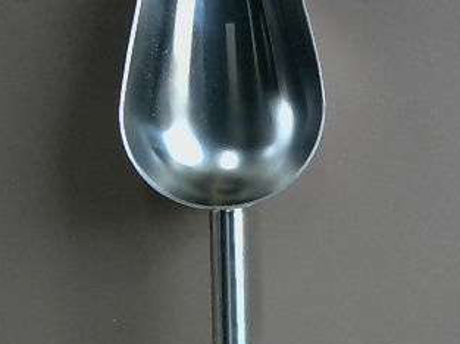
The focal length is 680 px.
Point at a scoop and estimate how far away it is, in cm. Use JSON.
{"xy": [222, 96], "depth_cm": 33.8}
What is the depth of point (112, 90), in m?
0.358
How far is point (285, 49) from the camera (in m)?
0.336
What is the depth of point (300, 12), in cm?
33.2
